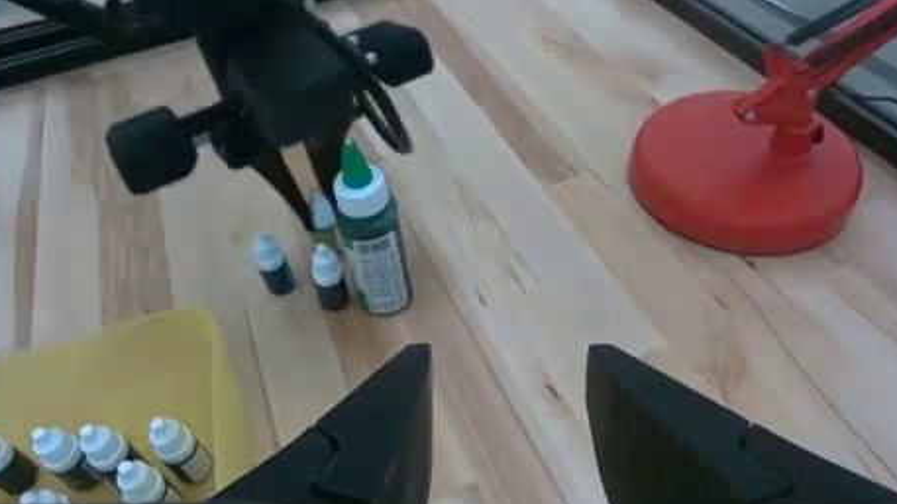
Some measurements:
Give me the width of the green-tipped bottle, please. Reply in plain English.
The estimated width of the green-tipped bottle is 0.03 m.
The yellow tray near (144, 371) to the green-tipped bottle near (371, 234), how far? Reply in plain English.
The straight-line distance between the yellow tray near (144, 371) and the green-tipped bottle near (371, 234) is 0.14 m.
